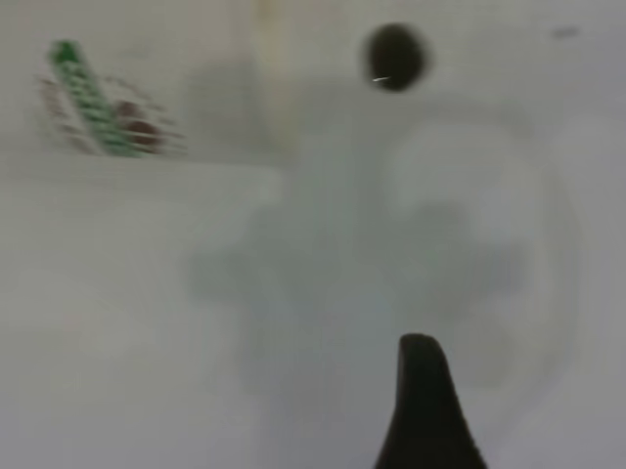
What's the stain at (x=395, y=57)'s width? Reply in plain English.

1.2 inches wide.

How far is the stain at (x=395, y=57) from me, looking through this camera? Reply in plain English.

It's about 11.2 inches away.

